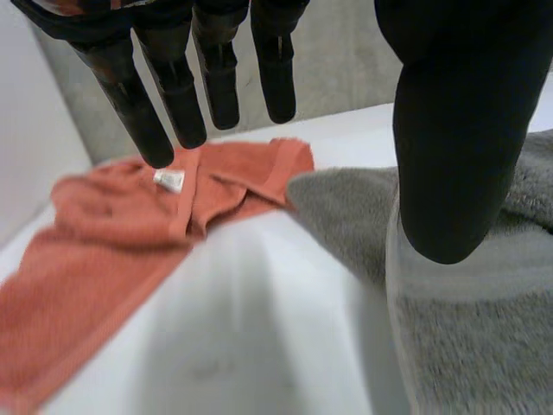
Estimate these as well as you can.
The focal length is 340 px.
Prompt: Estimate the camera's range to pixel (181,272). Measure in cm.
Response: 29.7

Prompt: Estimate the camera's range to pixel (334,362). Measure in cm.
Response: 19.6

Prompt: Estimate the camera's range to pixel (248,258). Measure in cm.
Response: 30.0

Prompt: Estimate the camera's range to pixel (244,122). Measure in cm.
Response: 71.1

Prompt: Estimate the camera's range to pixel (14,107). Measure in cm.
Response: 49.4

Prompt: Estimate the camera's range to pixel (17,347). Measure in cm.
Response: 23.9

